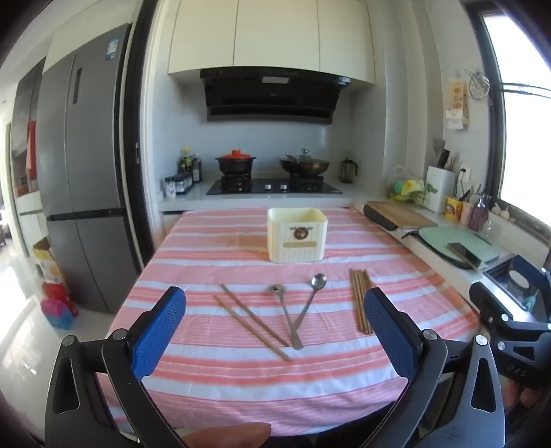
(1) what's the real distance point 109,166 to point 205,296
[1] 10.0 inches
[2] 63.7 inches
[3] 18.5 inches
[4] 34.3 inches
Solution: 4
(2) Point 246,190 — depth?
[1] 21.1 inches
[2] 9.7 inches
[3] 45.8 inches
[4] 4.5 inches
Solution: 3
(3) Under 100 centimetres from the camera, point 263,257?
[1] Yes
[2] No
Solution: 1
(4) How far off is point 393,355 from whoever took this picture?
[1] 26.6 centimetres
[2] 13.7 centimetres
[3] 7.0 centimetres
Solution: 3
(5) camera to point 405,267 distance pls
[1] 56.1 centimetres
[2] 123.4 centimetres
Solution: 1
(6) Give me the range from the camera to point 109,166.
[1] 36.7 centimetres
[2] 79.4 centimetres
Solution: 2
